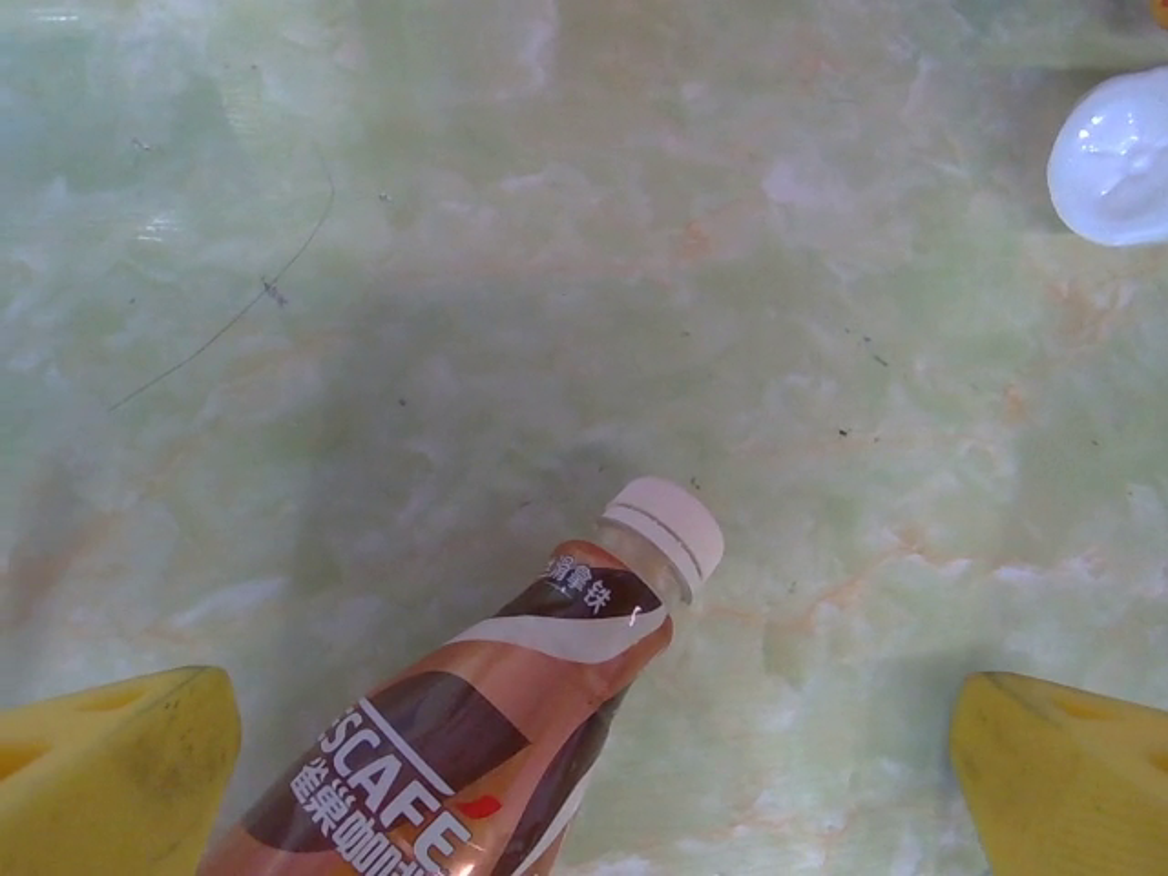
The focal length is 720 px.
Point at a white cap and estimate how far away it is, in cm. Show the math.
Location: (650, 506)
Edges: (625, 486), (713, 569)
Size in pixels = sqrt((713 - 625)**2 + (569 - 486)**2) = 121 px
True size ~ 3.1 cm
Depth = focal length * true size / size in pixels = 720 * 3.1 / 121 = 18.4 cm
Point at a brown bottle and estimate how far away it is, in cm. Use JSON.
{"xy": [451, 774], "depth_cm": 13.7}
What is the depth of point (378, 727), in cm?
14.4
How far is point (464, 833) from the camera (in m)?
0.133
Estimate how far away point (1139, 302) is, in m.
0.262
